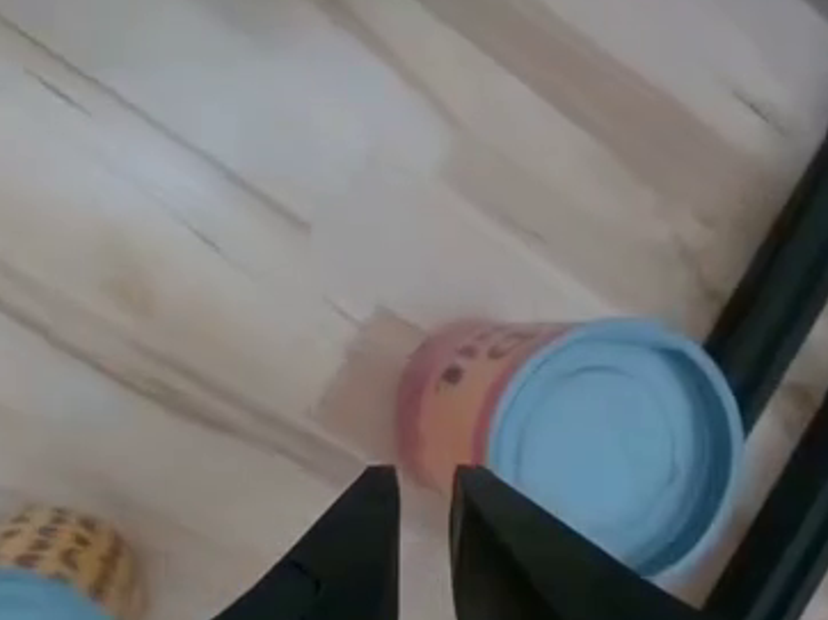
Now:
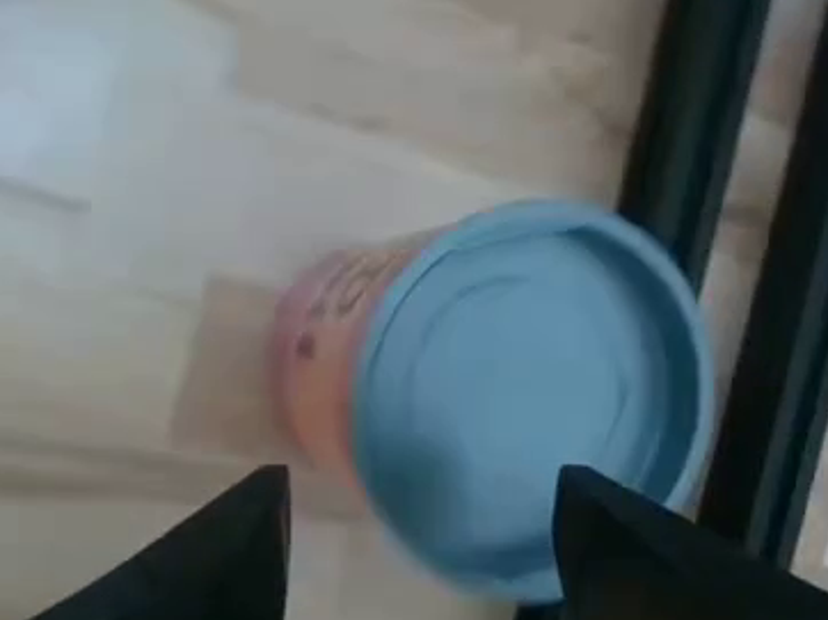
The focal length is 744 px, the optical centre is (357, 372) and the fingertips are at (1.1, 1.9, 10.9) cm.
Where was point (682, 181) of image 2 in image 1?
[757, 348]
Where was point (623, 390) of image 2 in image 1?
[672, 473]
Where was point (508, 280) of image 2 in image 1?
[616, 371]
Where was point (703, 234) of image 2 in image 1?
[763, 392]
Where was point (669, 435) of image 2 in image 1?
[692, 521]
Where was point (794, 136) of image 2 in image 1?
out of view
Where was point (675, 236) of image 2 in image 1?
[738, 389]
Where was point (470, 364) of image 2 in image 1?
[574, 416]
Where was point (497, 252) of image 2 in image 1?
[615, 348]
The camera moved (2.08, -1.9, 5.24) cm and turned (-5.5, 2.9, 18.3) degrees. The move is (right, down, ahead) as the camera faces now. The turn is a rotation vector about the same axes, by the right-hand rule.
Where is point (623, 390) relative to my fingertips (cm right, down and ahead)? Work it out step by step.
In image 1: (672, 473)
Lens distortion: small
Without the rotation = (672, 473) rotated by (5.5, -2.9, -18.3) degrees = (633, 305)
Shift in y = 305 − 390 = -85 px
Pixels from centre = 305 − 372 = -67 px
Depth = (focal length × move down − pixels from centre × move ahead) ÷ shift = (744 × (-1.9) − (-67) × 5.24) ÷ (-85) = (-1413.6 − (-351.08)) ÷ (-85) = -1062.52 ÷ (-85) = 12.5 cm
Right of the camera = (x − centre x) × depth ÷ focal length = (623 − 357) × 12.5 ÷ 744 = 4.5 cm
Down from the camera = (y − centre y) × depth ÷ focal length = (390 − 372) × 12.5 ÷ 744 = 0.3 cm
Offset = (right, down, depth) − fingertips = (4.5, 0.3, 12.5) − (1.1, 1.9, 10.9) = (3.4, -1.6, 1.6) cm
Between the fingers? no
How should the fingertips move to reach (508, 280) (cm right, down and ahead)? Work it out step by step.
In image 1: (616, 371)
Lens distortion: small
Without the rotation = (616, 371) rotated by (5.5, -2.9, -18.3) degrees = (553, 226)
Shift in y = 226 − 280 = -54 px
Pixels from centre = 226 − 372 = -146 px
Depth = (focal length × move down − pixels from centre × move ahead) ÷ shift = (744 × (-1.9) − (-146) × 5.24) ÷ (-54) = (-1413.6 − (-765.04)) ÷ (-54) = -648.56 ÷ (-54) = 12.0 cm
Right of the camera = (x − centre x) × depth ÷ focal length = (508 − 357) × 12.0 ÷ 744 = 2.4 cm
Down from the camera = (y − centre y) × depth ÷ focal length = (280 − 372) × 12.0 ÷ 744 = -1.5 cm
Offset = (right, down, depth) − fingertips = (2.4, -1.5, 12.0) − (1.1, 1.9, 10.9) = (1.3, -3.4, 1.1) cm
Between the fingers? no
